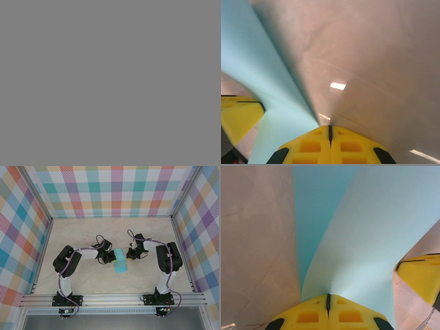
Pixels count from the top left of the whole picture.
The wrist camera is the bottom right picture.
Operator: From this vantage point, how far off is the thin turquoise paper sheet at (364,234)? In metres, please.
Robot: 0.088m
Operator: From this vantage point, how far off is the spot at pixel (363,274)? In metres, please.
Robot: 0.106m
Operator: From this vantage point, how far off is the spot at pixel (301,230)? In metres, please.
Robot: 0.060m
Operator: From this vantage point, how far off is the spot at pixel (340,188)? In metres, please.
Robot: 0.063m
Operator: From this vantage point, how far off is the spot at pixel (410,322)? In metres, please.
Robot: 0.327m
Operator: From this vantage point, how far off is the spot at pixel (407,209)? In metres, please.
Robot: 0.108m
